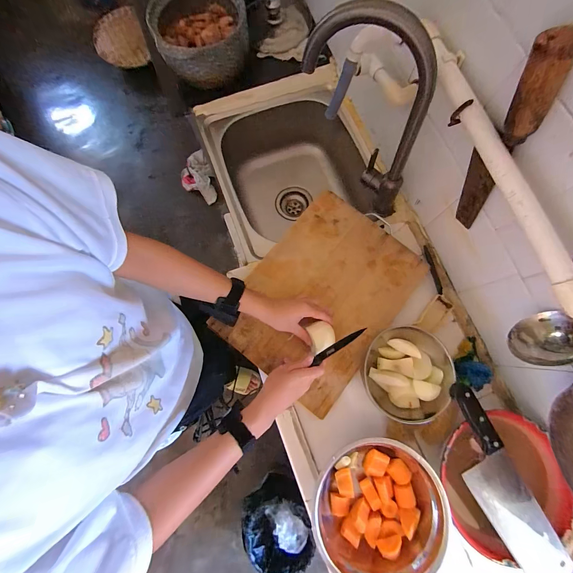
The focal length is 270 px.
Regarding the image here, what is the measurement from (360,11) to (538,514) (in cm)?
75.3

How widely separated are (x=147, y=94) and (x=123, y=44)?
0.22m

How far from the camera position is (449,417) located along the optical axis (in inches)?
18.62

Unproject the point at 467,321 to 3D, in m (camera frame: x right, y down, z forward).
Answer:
(0.362, 0.069, 0.543)

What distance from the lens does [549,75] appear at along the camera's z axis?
26.6 cm

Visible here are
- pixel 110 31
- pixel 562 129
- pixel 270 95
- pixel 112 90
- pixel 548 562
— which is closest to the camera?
pixel 562 129

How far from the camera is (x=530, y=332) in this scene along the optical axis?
1.204ft

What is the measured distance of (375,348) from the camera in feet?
1.69

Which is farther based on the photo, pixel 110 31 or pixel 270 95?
pixel 110 31

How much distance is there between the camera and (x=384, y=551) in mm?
425

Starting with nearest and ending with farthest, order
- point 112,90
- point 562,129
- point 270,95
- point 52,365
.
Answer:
point 52,365
point 562,129
point 270,95
point 112,90

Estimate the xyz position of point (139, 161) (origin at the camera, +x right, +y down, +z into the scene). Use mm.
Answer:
(-823, -703, 1523)

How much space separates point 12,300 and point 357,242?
0.52 m

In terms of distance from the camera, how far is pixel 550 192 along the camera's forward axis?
1.065 ft

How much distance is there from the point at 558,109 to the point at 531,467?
524 millimetres

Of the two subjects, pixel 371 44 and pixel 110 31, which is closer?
pixel 371 44

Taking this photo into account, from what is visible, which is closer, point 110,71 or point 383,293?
point 383,293

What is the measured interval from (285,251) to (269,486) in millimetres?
866

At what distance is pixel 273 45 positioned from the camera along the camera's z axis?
27.65 inches

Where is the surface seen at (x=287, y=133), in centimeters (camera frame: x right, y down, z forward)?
(0.3, -44.7, 79.4)

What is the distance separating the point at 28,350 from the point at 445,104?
593 millimetres

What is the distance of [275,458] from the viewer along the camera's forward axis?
3.846ft

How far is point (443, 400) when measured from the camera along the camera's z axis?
455mm
